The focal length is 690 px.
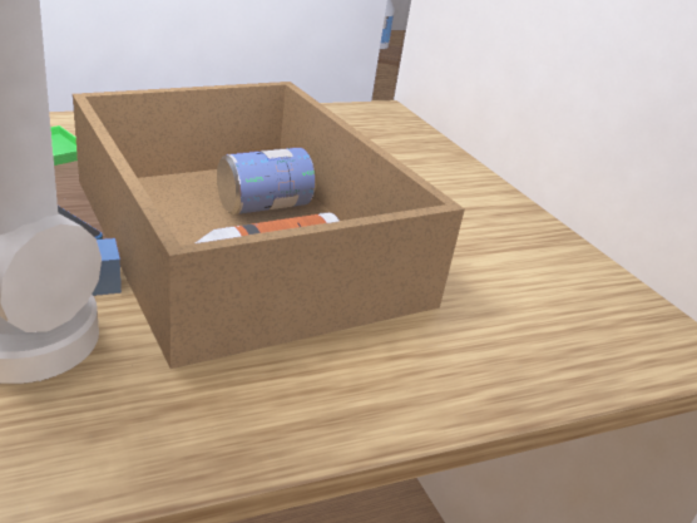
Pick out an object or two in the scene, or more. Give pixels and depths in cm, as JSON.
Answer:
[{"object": "can", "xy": [266, 179], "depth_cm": 83.8}]

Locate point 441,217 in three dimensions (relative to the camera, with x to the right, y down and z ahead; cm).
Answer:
(9.0, -4.3, 68.5)

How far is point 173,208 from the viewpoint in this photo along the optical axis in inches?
33.83

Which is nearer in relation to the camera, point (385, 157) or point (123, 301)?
point (123, 301)

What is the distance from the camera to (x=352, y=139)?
0.83 meters

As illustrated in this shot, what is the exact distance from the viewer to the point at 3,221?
514 mm

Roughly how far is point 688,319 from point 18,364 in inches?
27.64

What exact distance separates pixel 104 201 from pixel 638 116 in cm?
62.8

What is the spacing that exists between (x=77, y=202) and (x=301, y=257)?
0.38m

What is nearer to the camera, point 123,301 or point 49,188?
point 49,188

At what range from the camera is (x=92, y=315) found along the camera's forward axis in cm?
60.8

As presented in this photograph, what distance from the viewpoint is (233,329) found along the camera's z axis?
624 mm

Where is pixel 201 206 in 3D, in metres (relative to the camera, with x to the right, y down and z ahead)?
(-0.189, -0.071, 0.875)

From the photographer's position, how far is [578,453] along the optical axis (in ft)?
3.28

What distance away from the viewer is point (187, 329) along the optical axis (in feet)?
1.96

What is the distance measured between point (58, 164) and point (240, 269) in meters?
0.48

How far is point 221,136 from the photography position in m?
0.95

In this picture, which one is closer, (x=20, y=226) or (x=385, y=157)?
(x=20, y=226)
